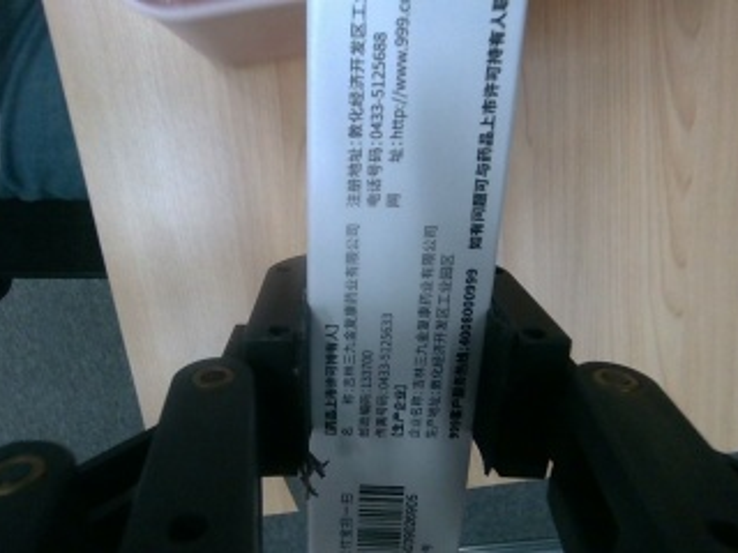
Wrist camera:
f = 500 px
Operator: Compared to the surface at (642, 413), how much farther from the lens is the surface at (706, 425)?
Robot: 11.7 inches
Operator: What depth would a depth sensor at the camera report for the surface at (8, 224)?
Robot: 16.0 inches
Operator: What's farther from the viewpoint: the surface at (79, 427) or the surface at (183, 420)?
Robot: the surface at (79, 427)
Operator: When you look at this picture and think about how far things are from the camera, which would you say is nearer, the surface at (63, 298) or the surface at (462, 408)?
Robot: the surface at (462, 408)
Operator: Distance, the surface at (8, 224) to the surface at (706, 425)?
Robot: 22.3 inches
